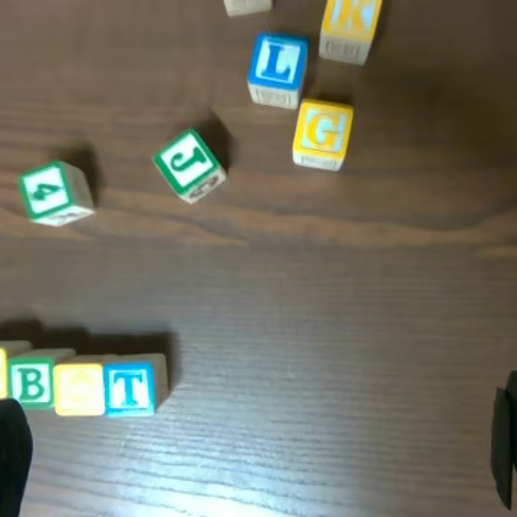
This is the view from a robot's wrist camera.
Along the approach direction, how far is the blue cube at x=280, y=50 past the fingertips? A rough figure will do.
22 cm
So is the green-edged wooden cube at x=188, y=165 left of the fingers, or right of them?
left
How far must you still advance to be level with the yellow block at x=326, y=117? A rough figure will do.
20 cm
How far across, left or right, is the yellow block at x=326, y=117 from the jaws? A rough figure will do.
right by 4 cm
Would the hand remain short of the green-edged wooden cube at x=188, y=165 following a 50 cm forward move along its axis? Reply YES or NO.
NO
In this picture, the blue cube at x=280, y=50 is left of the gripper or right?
right
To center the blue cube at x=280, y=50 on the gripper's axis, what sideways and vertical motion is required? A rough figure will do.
right by 2 cm and up by 7 cm
